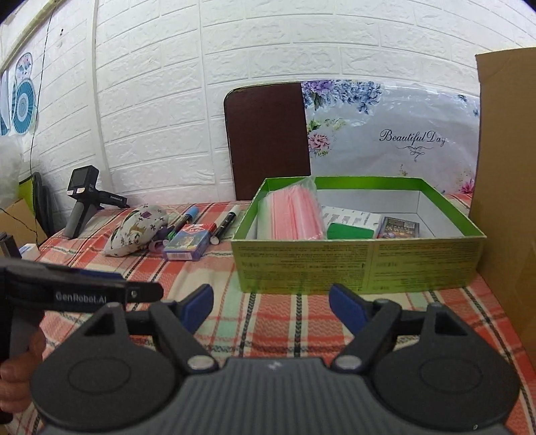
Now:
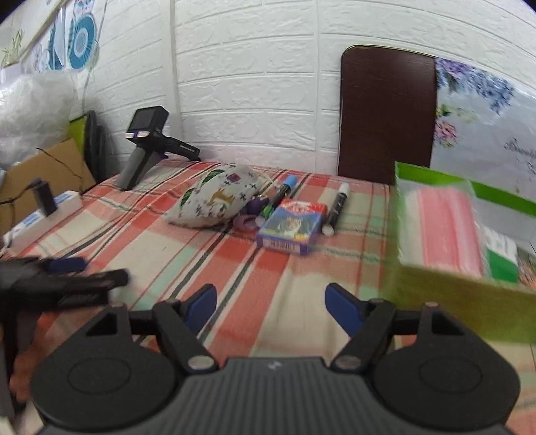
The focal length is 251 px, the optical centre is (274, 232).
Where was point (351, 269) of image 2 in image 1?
[229, 262]
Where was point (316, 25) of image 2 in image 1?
[203, 79]
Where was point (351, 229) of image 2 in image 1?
[233, 237]
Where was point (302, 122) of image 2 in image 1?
[202, 162]
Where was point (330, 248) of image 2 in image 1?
[215, 252]
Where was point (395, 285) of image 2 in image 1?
[241, 261]
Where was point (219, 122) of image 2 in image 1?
[139, 173]
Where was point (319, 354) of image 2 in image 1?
hidden
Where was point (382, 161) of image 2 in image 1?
hidden
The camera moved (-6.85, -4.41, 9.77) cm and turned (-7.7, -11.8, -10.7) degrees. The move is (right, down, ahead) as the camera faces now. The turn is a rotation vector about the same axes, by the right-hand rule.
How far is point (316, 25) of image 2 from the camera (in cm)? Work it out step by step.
In image 1: (203, 79)
Lens distortion: too large to triangulate
Depth ≈ 32.6 cm
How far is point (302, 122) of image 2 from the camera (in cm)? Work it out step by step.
In image 1: (202, 162)
Lens distortion: too large to triangulate
Depth ≈ 44.0 cm
